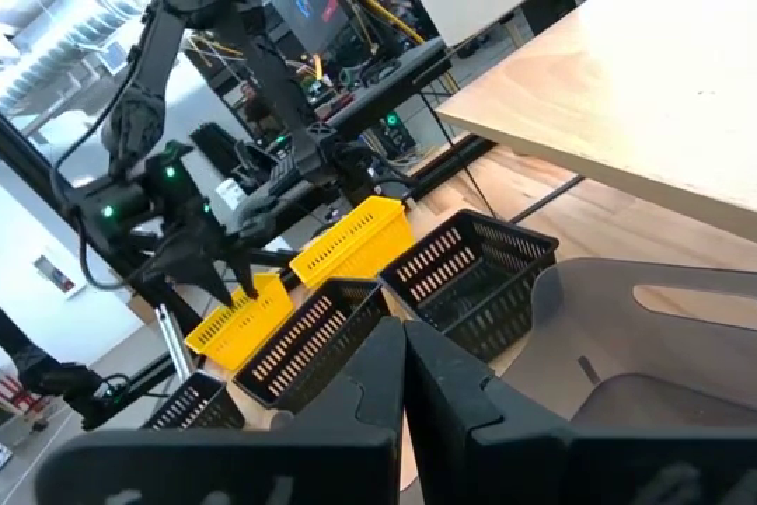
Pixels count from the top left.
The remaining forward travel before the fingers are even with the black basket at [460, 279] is 32.9 cm.
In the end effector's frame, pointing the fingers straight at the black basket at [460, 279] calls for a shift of 8.8 cm right and 13.0 cm down.
